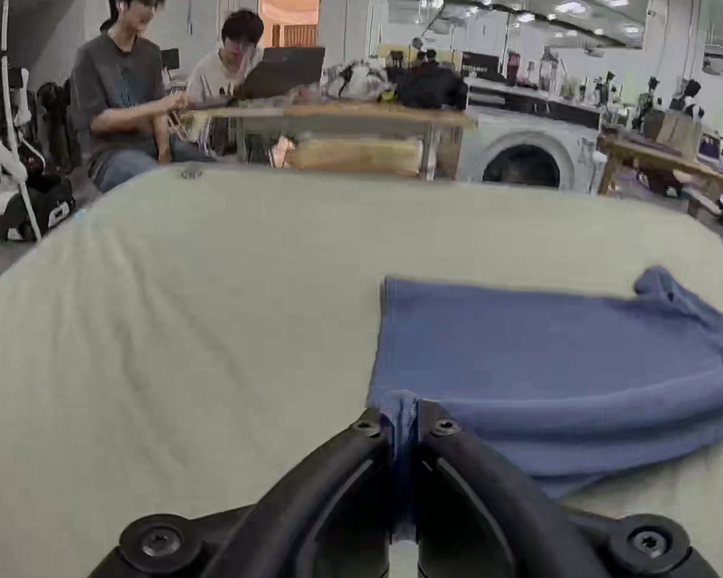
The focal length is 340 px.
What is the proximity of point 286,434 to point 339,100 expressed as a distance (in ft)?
3.685

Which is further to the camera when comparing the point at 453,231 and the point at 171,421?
the point at 453,231

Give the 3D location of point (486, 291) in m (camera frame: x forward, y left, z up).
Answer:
(0.467, -0.180, -0.006)

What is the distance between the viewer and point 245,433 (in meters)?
0.292

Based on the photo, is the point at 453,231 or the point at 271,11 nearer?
the point at 453,231

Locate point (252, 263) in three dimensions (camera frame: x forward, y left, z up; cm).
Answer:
(51.6, 17.2, 3.7)

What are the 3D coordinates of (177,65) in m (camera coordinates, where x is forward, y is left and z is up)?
(3.829, 2.871, 3.208)

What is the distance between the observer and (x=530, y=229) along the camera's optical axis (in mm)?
661

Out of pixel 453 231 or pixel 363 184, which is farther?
pixel 363 184

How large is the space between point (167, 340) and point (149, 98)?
130.4cm

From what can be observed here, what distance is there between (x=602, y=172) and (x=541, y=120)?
17.16 inches

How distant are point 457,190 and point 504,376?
2.019ft

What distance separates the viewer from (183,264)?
503 mm

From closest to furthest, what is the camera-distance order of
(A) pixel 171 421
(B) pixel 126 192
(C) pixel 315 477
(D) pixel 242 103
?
1. (C) pixel 315 477
2. (A) pixel 171 421
3. (B) pixel 126 192
4. (D) pixel 242 103

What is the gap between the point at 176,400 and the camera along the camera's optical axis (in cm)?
31.1

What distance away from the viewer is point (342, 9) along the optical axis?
4327 mm

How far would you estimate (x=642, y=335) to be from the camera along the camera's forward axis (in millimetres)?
374

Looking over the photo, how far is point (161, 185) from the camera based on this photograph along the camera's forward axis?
2.610ft

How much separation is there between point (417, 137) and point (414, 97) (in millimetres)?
180

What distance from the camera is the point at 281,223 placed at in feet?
2.074

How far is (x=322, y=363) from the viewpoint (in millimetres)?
366

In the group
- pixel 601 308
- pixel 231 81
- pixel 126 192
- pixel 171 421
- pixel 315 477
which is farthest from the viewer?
pixel 231 81

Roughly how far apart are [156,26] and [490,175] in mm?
5418
